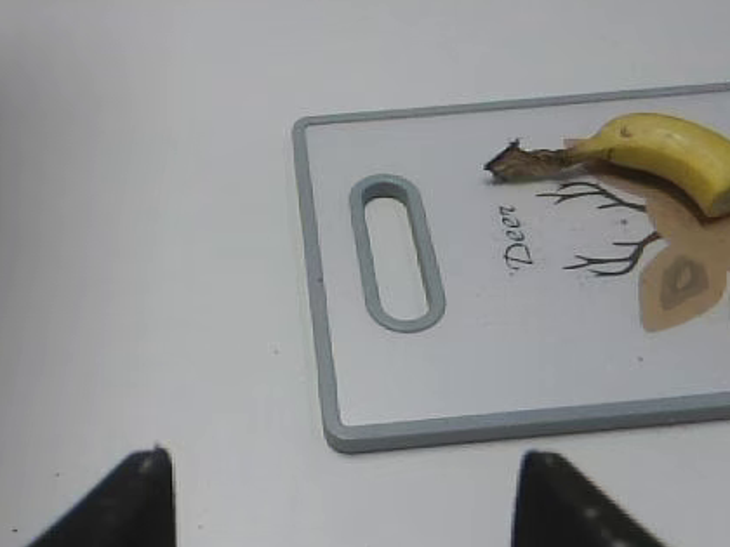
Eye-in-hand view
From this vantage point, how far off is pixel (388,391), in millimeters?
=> It's 393 millimeters away.
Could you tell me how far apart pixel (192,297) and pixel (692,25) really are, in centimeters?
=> 39.5 centimeters
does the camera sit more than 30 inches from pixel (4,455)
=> no
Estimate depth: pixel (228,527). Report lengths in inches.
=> Around 14.0 inches.
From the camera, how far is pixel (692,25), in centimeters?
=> 59.7 centimeters from the camera.
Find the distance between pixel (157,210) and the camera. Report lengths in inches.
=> Close to 18.7 inches.
